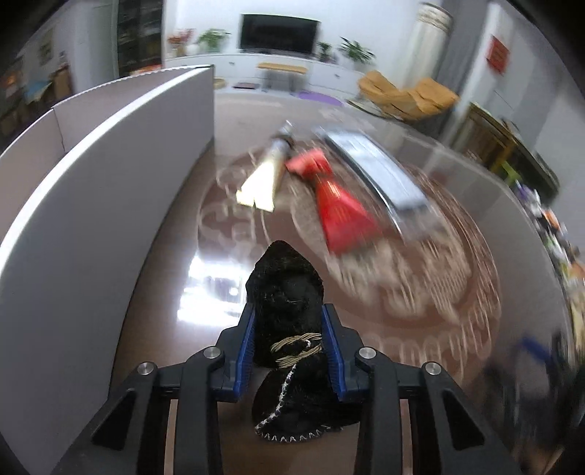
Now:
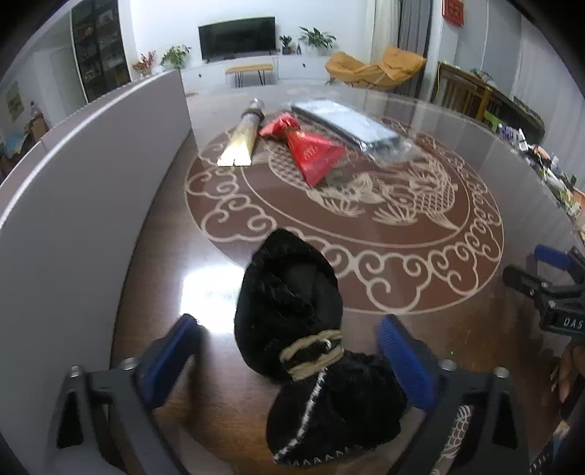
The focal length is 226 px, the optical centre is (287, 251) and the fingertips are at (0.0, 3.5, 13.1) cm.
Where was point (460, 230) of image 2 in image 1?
[461, 322]
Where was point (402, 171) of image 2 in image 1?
[421, 243]
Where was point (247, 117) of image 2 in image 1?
[277, 144]
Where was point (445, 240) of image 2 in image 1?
[443, 327]
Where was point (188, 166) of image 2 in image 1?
[203, 188]
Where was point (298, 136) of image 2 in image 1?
[330, 190]
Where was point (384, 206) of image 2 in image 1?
[399, 292]
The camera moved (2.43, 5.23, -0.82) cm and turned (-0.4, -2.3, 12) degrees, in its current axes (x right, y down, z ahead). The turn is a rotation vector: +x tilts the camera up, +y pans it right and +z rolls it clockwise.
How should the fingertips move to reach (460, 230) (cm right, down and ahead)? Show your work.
Match in image 1: (461, 322)
Lens distortion: too large to triangulate
Depth by eye ≈ 17.7 cm
Right of the camera ≈ 17.5 cm
Down from the camera ≈ -2.1 cm
From the fingertips = (right, down, depth) − fingertips = (17.5, -2.1, 17.7) − (0.0, 3.5, 13.1) = (17.5, -5.6, 4.6) cm
Is that point where the fingertips would close? no
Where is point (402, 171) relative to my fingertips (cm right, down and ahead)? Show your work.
Match in image 1: (421, 243)
Lens distortion: too large to triangulate
Depth by eye ≈ 22.8 cm
Right of the camera ≈ 13.5 cm
Down from the camera ≈ -9.5 cm
From the fingertips = (right, down, depth) − fingertips = (13.5, -9.5, 22.8) − (0.0, 3.5, 13.1) = (13.5, -13.0, 9.7) cm
Is that point where the fingertips would close? no
